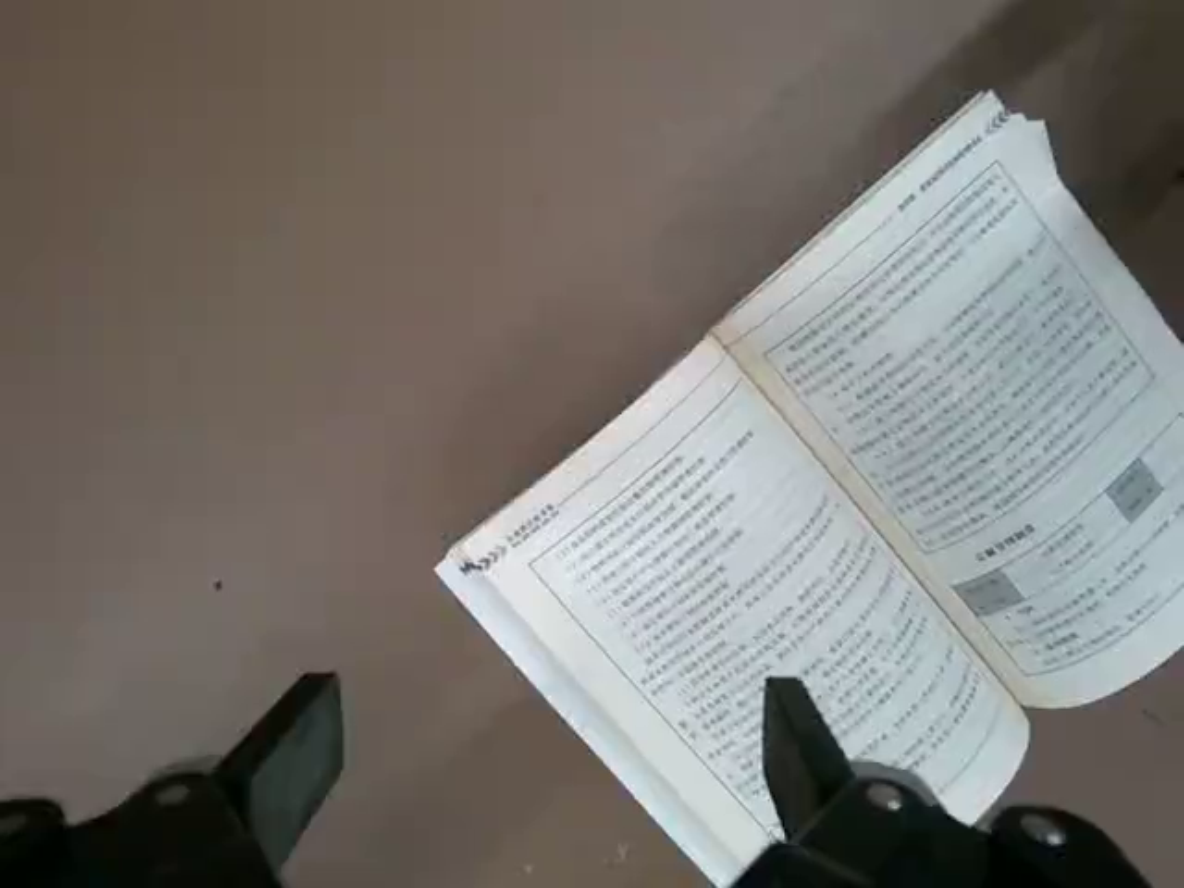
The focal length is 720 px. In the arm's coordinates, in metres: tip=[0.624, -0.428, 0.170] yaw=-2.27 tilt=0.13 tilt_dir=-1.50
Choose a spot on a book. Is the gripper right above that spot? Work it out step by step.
Book: pixel (870, 518)
Going straight down, the gripper lands at: (548, 566)
Offset right in the picture: about 0.145 m
Offset up in the picture: about 0.016 m
Picture right, in the arm's axes = (cos(yaw), sin(yaw)) = (cos(-2.27), sin(-2.27)) = (-0.644, -0.765)
Picture up, in the arm's axes = (-sin(yaw), cos(yaw)) = (0.765, -0.644)
Move = offset right * picture right + offset up * picture up = 0.145 * (-0.644, -0.765) + 0.016 * (0.765, -0.644) = (-0.081, -0.121) m
New position = tip + move = (0.624, -0.428) + (-0.081, -0.121) = (0.543, -0.549) m
Length of the move = sqrt((-0.081)^2 + (-0.121)^2) = 0.146 m
Lined up (within 0.02 m)? 0.146 >= 0.02, so no
